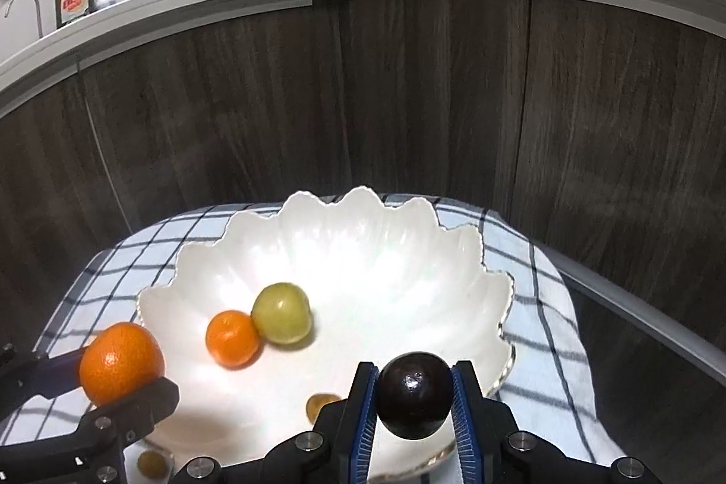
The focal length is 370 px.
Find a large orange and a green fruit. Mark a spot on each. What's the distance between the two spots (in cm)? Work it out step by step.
Large orange: pixel (231, 339), depth ≈ 24.7 cm
Green fruit: pixel (281, 313), depth ≈ 25.4 cm
Gap across the image ≈ 4.5 cm
Depth gap = 25.4 - 24.7 = 0.7 cm
Distance = sqrt(gap across the image^2 + depth gap^2) = sqrt(4.5^2 + 0.7^2) = 4.6 cm
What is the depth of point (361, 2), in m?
0.472
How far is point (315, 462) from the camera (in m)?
0.068
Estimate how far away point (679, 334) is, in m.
0.346
